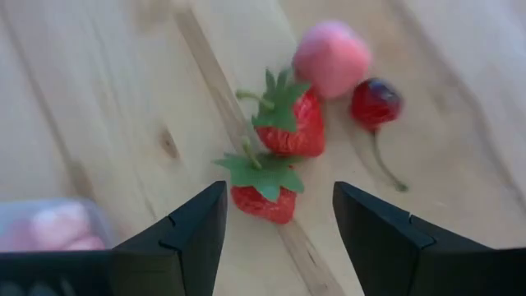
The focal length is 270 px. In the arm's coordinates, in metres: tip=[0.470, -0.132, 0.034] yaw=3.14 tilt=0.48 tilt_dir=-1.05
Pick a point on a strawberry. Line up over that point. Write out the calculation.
Strawberry: at (288, 122)
Going straight down, the gripper lands at: (290, 189)
Error right in the image ≈ 0.000 m
Error up in the image ≈ 0.028 m
Image right, in the arm's axes = (cos(yaw), sin(yaw)) = (cos(3.14), sin(3.14)) = (-1.000, 0.002)
Image up, in the arm's axes = (-sin(yaw), cos(yaw)) = (-0.002, -1.000)
Move = error right × image right + error up × image up = 0.000 × (-1.000, 0.002) + 0.028 × (-0.002, -1.000) = (0.000, -0.028) m
Goal = tip + move = (0.470, -0.132) + (0.000, -0.028) = (0.470, -0.160) m
Distance to move = √(0.000² + (-0.028)²) = 0.028 m
Lined up before the move (within 0.02 m)? 0.028 ≥ 0.02, so no
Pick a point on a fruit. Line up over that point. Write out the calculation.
Fruit: at (331, 62)
Going straight down, the gripper lands at: (290, 189)
Error right in the image ≈ 0.018 m
Error up in the image ≈ 0.055 m
Image right, in the arm's axes = (cos(yaw), sin(yaw)) = (cos(3.14), sin(3.14)) = (-1.000, 0.002)
Image up, in the arm's axes = (-sin(yaw), cos(yaw)) = (-0.002, -1.000)
Move = error right × image right + error up × image up = 0.018 × (-1.000, 0.002) + 0.055 × (-0.002, -1.000) = (-0.018, -0.055) m
Goal = tip + move = (0.470, -0.132) + (-0.018, -0.055) = (0.452, -0.187) m
Distance to move = √((-0.018)² + (-0.055)²) = 0.058 m
Lined up before the move (within 0.02 m)? 0.058 ≥ 0.02, so no
